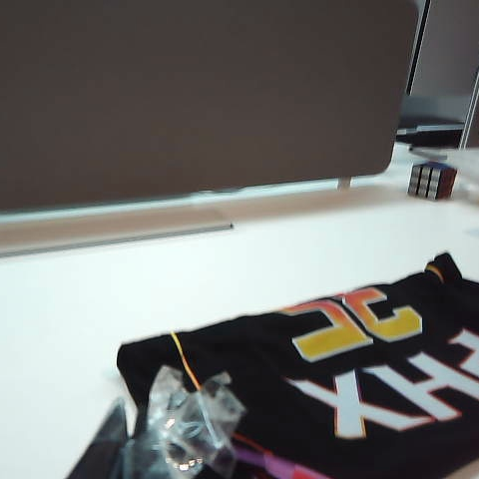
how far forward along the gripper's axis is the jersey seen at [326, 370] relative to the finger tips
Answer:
22.2 centimeters.
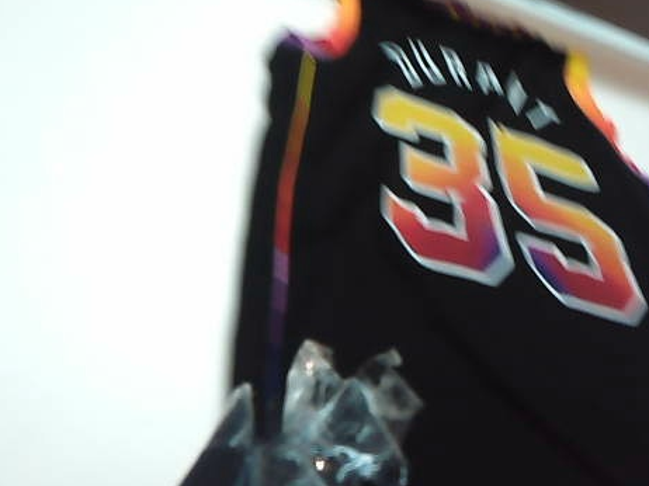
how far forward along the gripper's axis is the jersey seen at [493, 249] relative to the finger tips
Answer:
29.0 centimeters.
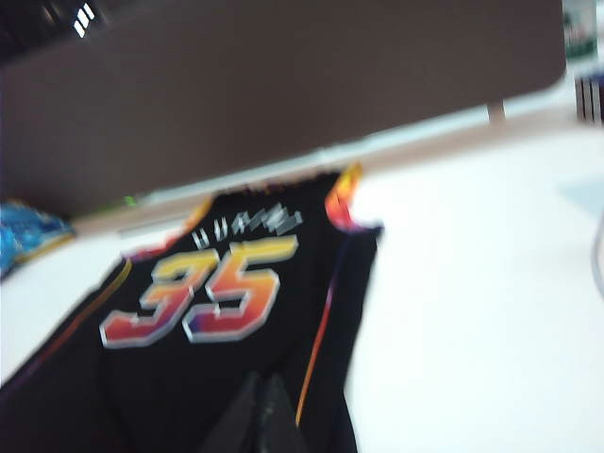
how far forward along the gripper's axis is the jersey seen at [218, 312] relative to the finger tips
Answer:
29.3 centimeters.
